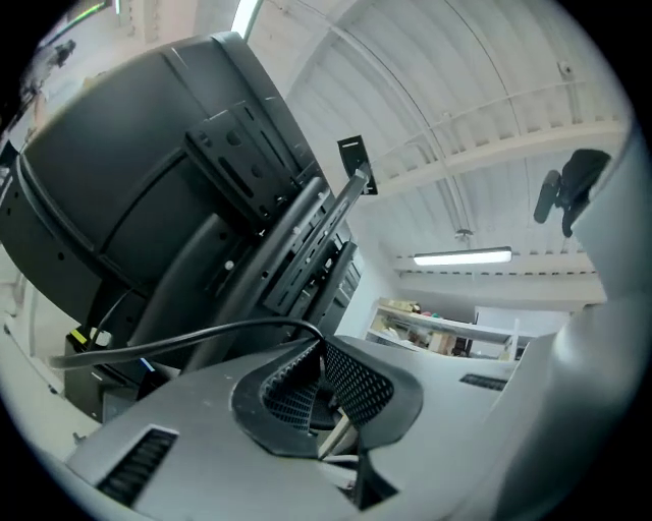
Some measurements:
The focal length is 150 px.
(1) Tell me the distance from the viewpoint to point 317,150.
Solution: Estimated at 1.83 metres.
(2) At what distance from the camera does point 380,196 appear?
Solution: Its depth is about 1.85 metres.
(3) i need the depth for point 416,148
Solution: About 1.22 metres.
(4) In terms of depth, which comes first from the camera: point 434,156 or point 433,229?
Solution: point 434,156
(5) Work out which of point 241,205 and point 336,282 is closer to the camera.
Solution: Point 241,205 is nearer the lens.
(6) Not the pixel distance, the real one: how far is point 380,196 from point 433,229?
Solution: Roughly 0.94 metres in a straight line.
